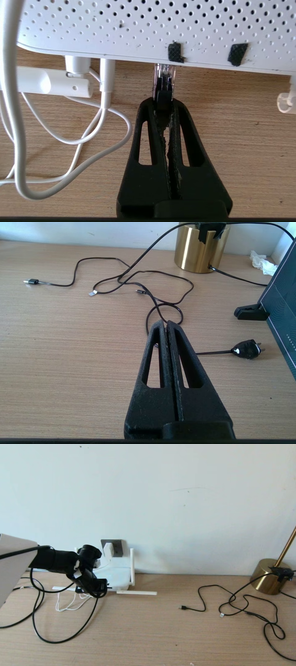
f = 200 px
Relative to the camera, is the spot at [246, 126] farther off than the spot at [136, 50]? Write 1 for yes and 0 for no.
Answer:
1
I want to know how far the spot at [257, 85] is from the camera.
Answer:
163 mm
Quick one: depth of the spot at [81, 161]?
Answer:
178 mm
